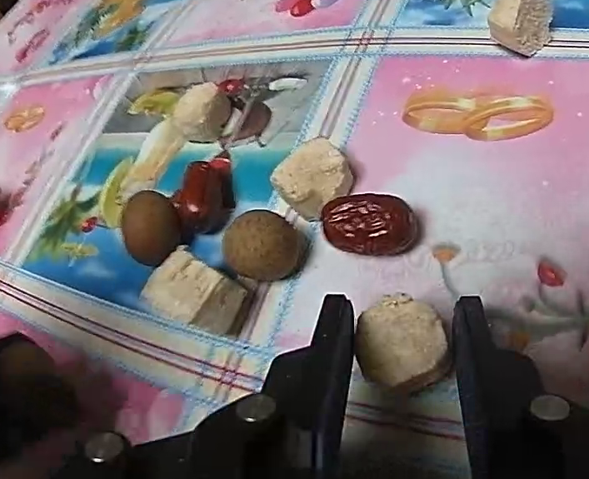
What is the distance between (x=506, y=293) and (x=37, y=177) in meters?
0.24

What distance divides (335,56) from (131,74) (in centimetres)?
12.8

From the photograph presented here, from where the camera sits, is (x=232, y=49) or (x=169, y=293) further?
(x=232, y=49)

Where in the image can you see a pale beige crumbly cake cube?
(405, 341)

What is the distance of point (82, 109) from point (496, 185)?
23.3 centimetres

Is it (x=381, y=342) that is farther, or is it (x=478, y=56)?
(x=478, y=56)

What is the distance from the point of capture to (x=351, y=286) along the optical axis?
150mm

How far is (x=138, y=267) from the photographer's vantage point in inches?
7.39

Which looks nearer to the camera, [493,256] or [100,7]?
[493,256]

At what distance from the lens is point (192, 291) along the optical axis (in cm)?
14.2

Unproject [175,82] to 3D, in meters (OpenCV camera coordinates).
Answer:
(-0.063, -0.077, 0.248)

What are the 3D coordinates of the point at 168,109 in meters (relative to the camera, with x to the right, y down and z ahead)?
(-0.062, -0.060, 0.236)

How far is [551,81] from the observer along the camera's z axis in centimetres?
16.1

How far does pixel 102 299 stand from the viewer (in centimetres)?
18.6

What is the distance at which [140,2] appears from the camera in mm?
339

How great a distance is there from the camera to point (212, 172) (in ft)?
0.60

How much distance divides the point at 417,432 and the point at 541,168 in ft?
0.29

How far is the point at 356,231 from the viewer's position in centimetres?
14.4
